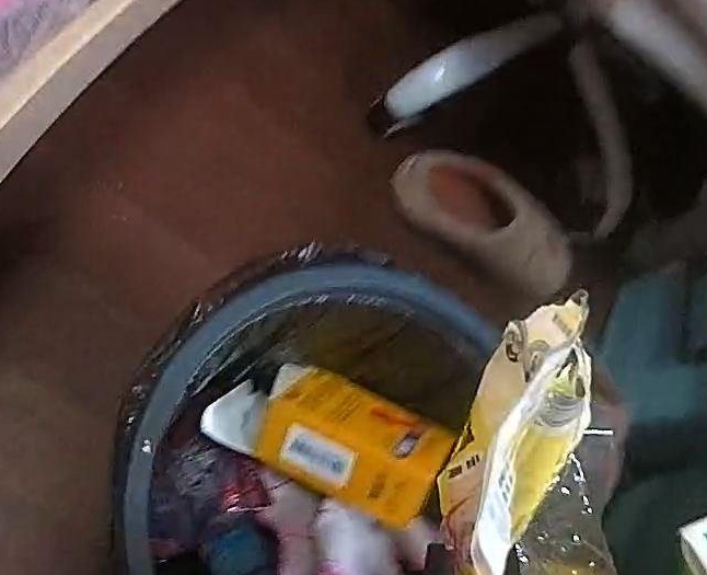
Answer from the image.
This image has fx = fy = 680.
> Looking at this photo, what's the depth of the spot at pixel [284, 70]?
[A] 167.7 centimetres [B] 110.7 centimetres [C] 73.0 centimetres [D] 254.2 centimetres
C
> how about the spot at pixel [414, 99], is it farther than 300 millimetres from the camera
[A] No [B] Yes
B
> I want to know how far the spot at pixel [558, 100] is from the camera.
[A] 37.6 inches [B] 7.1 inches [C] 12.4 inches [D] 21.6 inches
A
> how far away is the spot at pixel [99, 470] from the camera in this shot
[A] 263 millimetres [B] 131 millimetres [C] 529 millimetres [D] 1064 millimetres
C
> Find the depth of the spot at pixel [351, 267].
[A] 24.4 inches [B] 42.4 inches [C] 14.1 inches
C
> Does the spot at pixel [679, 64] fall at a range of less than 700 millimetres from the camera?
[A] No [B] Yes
B
